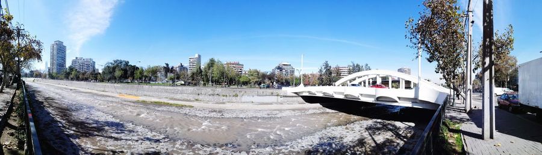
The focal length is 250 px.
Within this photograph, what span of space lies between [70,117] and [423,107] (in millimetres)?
26186

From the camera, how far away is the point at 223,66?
229 ft

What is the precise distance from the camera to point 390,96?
17.7 m

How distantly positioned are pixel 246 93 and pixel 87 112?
18375 mm

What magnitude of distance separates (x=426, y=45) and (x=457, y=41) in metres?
1.84

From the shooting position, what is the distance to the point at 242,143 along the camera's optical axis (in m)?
12.8

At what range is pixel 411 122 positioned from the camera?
67.0ft

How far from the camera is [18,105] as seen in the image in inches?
583

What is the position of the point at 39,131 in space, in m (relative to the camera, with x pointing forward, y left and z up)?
(12.67, 11.90, -2.78)

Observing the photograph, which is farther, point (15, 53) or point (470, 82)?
point (15, 53)

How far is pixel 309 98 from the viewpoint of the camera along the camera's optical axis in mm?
33750

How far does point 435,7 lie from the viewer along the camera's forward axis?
48.3 feet

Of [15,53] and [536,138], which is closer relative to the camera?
[536,138]

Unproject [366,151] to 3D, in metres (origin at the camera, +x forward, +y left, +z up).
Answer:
(11.20, -4.33, -3.36)

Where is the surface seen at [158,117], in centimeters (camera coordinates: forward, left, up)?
(2031, 925, -332)

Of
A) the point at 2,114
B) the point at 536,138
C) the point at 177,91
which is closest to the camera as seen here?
the point at 536,138

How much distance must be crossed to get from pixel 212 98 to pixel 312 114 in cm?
1631

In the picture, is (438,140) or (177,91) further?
(177,91)

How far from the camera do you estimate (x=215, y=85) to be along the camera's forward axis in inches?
2943

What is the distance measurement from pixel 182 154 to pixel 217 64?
60808 millimetres

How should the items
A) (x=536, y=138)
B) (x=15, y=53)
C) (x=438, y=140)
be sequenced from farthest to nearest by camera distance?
1. (x=15, y=53)
2. (x=536, y=138)
3. (x=438, y=140)

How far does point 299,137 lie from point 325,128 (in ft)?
12.8

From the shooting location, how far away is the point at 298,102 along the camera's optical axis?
33.6 m
